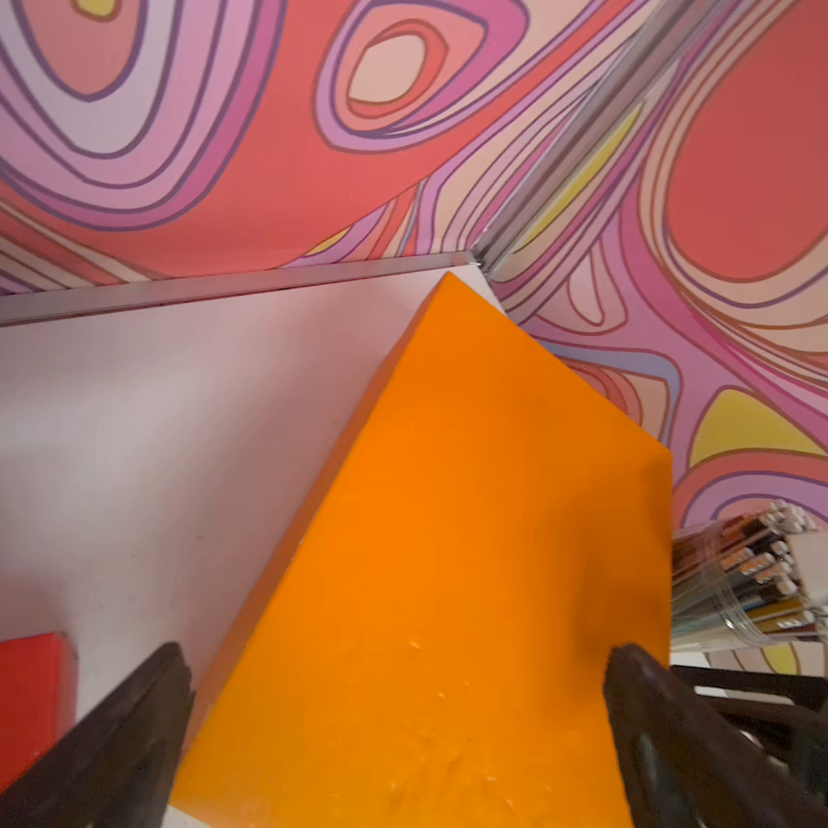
Along the tool's pointing axis, how far past the tip is the orange lid at (446, 538)?
(A) 29 cm
(B) 117 cm
(C) 58 cm
(D) 14 cm
D
Lateral offset, tool tip to the orange lid at (446, 538)?
(A) 3 cm left
(B) 3 cm right
B
